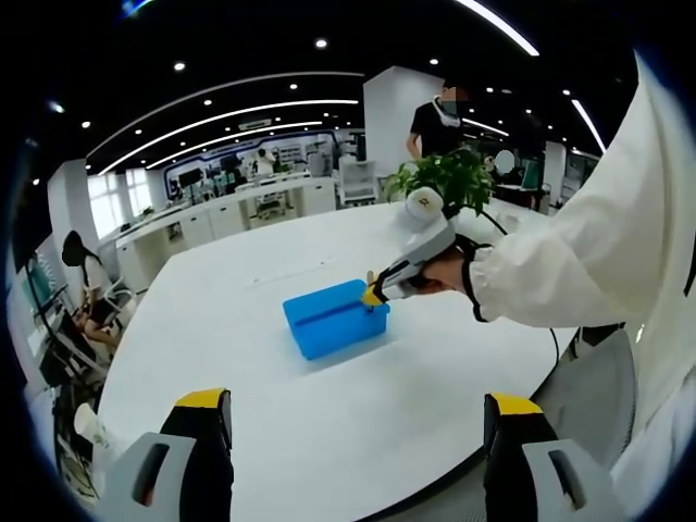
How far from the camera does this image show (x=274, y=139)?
4.66m

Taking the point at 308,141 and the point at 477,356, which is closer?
the point at 477,356

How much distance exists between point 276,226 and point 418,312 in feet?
2.76

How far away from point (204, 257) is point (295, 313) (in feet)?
2.14

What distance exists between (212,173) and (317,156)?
360.1cm

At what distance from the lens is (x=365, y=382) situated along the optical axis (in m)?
0.32

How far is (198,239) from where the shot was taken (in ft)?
7.17

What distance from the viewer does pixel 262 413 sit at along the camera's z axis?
0.27m

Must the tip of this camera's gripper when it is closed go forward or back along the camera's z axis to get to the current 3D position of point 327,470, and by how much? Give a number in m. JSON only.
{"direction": "forward", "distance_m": 0.089}

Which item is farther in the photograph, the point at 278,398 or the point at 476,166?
the point at 476,166

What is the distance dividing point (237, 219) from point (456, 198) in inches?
95.75

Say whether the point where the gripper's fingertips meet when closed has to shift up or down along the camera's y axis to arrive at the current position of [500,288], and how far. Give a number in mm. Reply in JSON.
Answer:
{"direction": "up", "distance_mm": 52}

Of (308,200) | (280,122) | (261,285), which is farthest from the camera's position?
(280,122)

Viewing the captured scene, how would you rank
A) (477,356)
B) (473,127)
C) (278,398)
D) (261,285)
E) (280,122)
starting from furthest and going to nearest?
(280,122) > (473,127) > (261,285) > (477,356) > (278,398)

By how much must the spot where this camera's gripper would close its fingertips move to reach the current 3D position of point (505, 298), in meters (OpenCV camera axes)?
(0.156, -0.042, 0.102)

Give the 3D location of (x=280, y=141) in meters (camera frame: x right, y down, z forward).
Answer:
(-2.005, -3.518, 4.694)

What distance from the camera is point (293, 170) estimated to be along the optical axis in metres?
4.89

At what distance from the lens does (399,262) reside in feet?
1.10

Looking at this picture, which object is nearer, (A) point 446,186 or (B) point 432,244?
(B) point 432,244

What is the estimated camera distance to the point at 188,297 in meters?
0.54

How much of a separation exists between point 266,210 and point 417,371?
4.92m

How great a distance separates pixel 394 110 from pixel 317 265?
3.15m

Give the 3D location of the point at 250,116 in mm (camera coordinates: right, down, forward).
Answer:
(-2638, -3992, 3979)

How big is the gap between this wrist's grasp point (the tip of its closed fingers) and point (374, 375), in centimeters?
22.9

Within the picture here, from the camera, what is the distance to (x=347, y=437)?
9.60 inches

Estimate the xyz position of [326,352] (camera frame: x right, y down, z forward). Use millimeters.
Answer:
(-56, 116, 367)

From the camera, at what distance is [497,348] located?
347 mm
